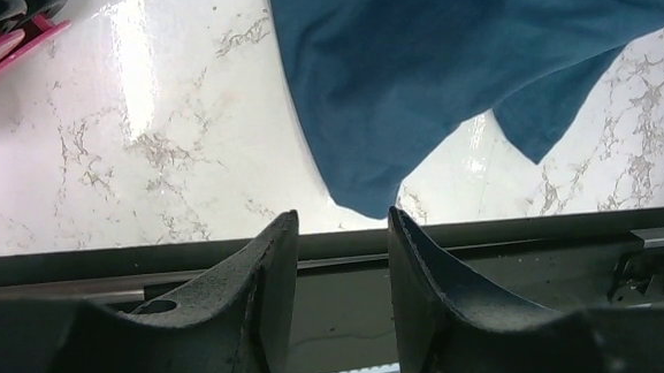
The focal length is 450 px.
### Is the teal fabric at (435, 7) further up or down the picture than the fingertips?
Up

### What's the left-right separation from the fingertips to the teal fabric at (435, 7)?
Right by 5.7 cm

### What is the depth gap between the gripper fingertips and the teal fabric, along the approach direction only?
16.8 cm

